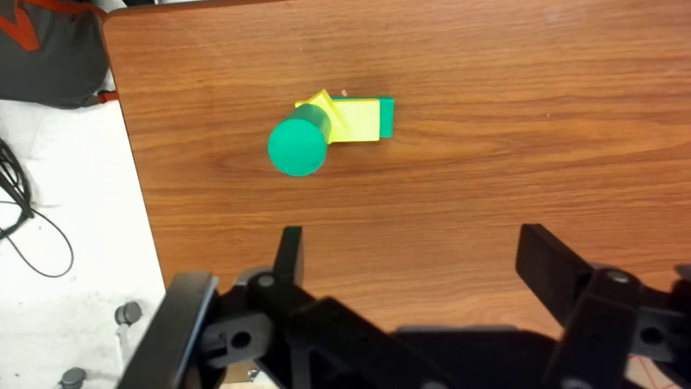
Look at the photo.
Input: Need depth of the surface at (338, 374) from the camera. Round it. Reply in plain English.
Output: Looking through the camera, the surface at (338, 374) is about 8 centimetres away.
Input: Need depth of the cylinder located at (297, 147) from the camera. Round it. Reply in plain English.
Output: Looking through the camera, the cylinder located at (297, 147) is about 22 centimetres away.
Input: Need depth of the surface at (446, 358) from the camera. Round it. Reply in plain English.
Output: Looking through the camera, the surface at (446, 358) is about 9 centimetres away.
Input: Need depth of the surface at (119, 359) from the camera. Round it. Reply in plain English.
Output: Looking through the camera, the surface at (119, 359) is about 148 centimetres away.
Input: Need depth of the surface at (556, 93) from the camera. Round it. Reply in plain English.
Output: Looking through the camera, the surface at (556, 93) is about 31 centimetres away.
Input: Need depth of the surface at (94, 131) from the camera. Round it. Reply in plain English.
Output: Looking through the camera, the surface at (94, 131) is about 120 centimetres away.
